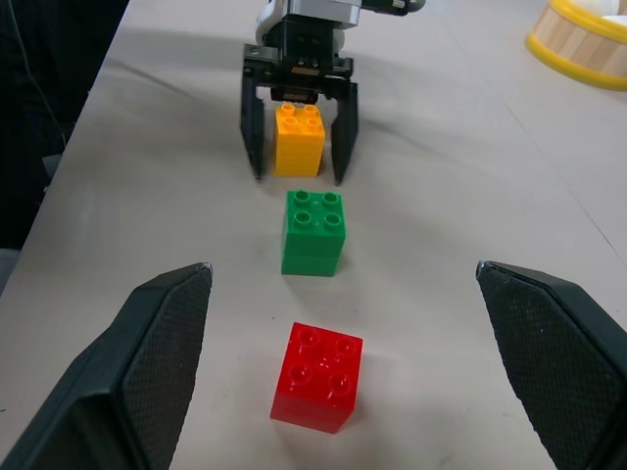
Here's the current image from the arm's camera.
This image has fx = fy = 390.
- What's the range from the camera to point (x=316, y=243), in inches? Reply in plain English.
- Depth: 7.9 inches.
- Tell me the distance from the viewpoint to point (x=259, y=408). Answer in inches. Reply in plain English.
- I'd say 6.7 inches.
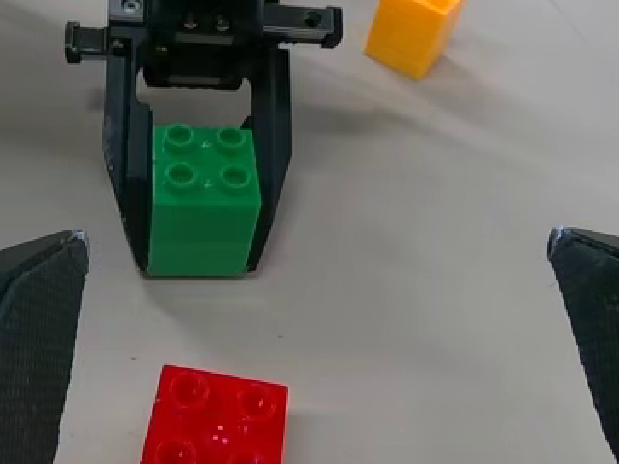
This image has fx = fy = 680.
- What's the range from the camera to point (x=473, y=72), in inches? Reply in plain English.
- Depth: 12.6 inches.
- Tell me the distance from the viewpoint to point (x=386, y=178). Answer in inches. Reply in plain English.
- I'd say 10.4 inches.
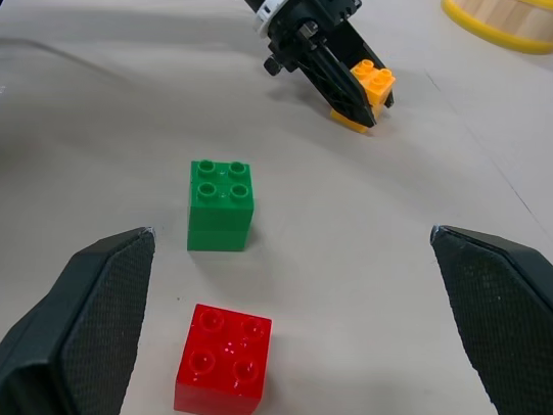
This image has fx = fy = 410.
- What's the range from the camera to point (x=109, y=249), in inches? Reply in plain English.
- Depth: 3.1 inches.
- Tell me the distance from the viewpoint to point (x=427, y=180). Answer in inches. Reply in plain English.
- I'd say 11.6 inches.
